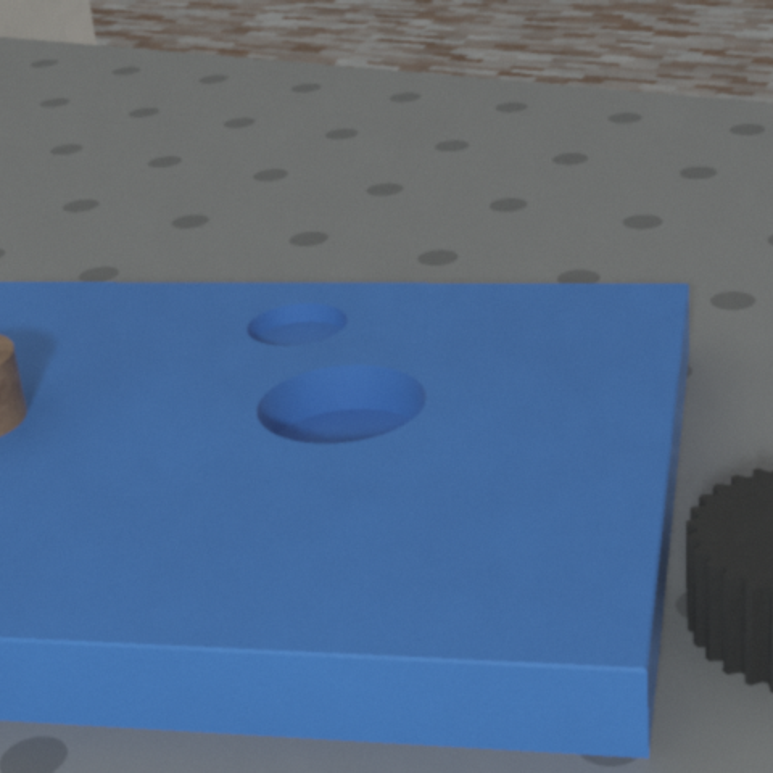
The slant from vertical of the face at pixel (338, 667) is 0 deg.
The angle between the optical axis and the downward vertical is 64 deg.
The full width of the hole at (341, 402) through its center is 4cm.
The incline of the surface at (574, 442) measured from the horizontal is 0 deg.
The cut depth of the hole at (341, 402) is 1cm.
